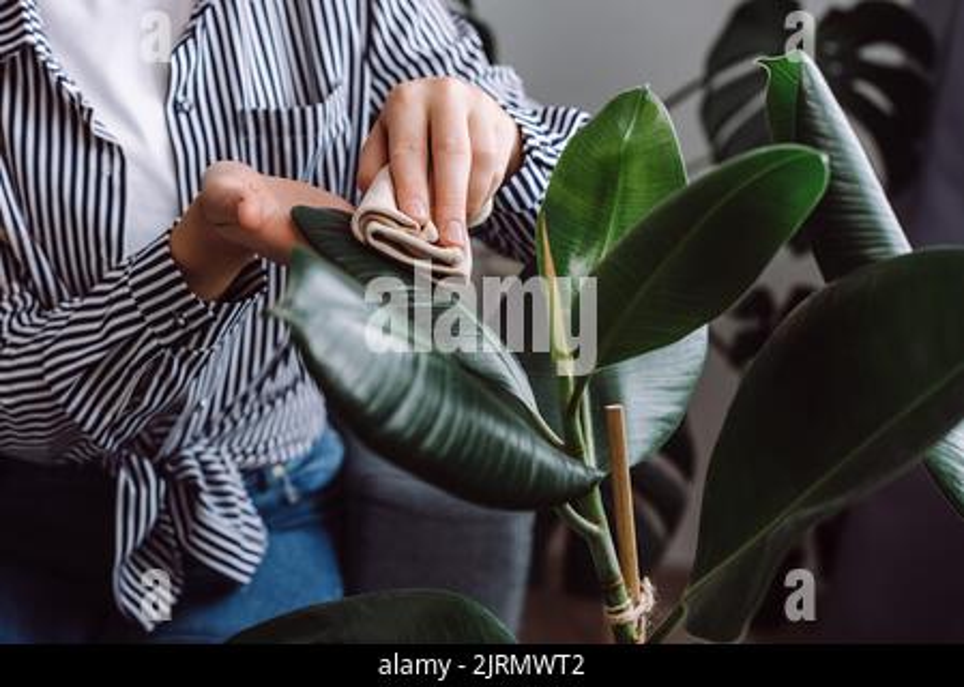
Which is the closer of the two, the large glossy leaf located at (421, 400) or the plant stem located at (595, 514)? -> the large glossy leaf
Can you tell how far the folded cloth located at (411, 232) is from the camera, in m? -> roughly 1.255m
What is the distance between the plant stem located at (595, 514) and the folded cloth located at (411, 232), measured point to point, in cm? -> roughly 22.4cm
